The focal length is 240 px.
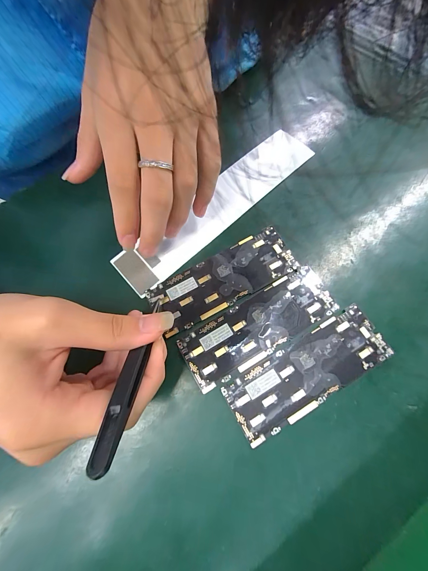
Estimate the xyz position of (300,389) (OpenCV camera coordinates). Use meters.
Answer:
(0.064, 0.076, 0.178)

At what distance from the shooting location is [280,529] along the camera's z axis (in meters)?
0.15

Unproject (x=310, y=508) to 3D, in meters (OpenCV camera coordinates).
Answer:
(0.062, 0.142, 0.155)

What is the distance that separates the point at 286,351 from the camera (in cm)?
18.7

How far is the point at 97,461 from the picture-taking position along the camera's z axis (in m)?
0.10

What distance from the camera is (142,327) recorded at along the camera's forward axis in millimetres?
147

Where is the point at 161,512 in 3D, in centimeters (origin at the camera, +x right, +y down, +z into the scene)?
(-3.4, 14.7, 15.8)

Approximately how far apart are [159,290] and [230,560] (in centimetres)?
18.0

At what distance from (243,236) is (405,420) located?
0.591 ft

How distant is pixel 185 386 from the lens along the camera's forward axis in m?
0.18

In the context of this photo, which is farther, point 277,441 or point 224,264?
point 224,264

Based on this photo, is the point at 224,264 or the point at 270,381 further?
the point at 224,264

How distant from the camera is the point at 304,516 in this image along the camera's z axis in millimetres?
153

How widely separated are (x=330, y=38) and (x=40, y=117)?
42.4 cm

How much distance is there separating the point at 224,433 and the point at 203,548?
2.50 inches

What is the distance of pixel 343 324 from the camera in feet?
0.63

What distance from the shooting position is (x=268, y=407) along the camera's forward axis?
175mm

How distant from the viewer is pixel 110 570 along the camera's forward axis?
0.487 feet

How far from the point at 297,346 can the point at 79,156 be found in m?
0.22

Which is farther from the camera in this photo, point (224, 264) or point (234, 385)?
point (224, 264)

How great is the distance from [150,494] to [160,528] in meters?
0.02
